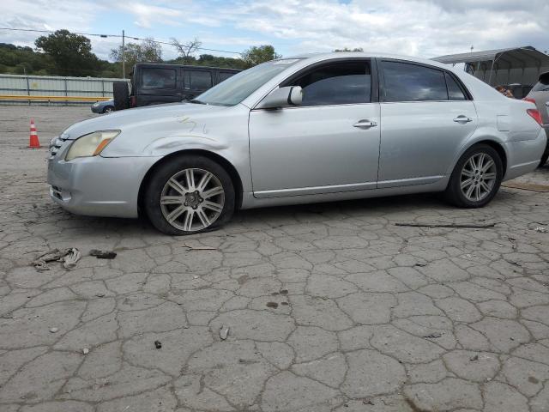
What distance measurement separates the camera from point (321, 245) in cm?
391

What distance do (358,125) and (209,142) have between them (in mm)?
1423

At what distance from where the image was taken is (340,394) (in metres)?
2.06

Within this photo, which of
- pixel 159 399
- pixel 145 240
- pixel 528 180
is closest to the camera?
pixel 159 399

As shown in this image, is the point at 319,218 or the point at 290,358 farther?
the point at 319,218

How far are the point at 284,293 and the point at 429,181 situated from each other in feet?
8.41

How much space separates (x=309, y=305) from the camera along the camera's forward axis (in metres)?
2.86

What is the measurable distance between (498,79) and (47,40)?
64520 millimetres

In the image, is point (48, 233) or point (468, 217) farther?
point (468, 217)

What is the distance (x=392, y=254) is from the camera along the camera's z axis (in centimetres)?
374

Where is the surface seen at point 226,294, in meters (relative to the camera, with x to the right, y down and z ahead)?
(-0.31, 0.57, 2.97)

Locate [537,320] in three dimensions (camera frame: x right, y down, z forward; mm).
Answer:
(1558, 679, 2738)

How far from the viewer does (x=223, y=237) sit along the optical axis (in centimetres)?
405

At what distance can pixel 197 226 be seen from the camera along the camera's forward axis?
4.09 meters

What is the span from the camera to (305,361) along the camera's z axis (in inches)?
89.9

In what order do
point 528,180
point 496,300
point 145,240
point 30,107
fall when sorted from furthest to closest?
point 30,107 → point 528,180 → point 145,240 → point 496,300

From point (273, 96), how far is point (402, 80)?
1.49 metres

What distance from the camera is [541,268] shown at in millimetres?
3547

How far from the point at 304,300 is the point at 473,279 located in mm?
1290

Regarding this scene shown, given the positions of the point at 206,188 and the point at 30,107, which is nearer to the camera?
the point at 206,188

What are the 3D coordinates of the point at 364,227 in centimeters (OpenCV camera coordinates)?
(86, 21, 442)

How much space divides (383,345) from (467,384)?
449mm

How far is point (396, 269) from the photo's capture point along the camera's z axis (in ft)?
11.2
